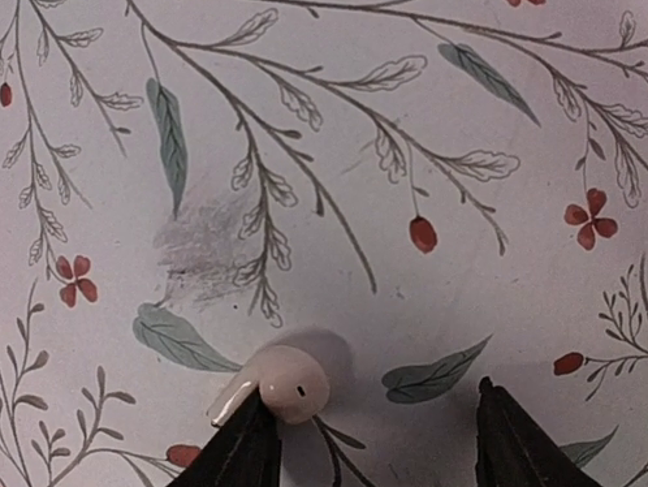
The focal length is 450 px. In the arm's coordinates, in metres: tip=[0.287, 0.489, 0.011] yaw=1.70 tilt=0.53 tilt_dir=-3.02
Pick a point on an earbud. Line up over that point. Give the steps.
Earbud: pixel (289, 380)
Where the gripper would land: (377, 407)
Gap right in the picture ≈ -0.019 m
Gap up in the picture ≈ 0.010 m
Picture right, in the arm's axes = (cos(yaw), sin(yaw)) = (cos(1.70), sin(1.70)) = (-0.129, 0.992)
Picture up, in the arm's axes = (-sin(yaw), cos(yaw)) = (-0.992, -0.129)
Move = gap right × picture right + gap up × picture up = -0.019 × (-0.129, 0.992) + 0.010 × (-0.992, -0.129) = (-0.007, -0.020) m
Target = tip + move = (0.287, 0.489) + (-0.007, -0.020) = (0.280, 0.469) m
Length of the move = √((-0.007)² + (-0.020)²) = 0.021 m
Already lined up (within 0.02 m)? 0.021 ≥ 0.02, so no
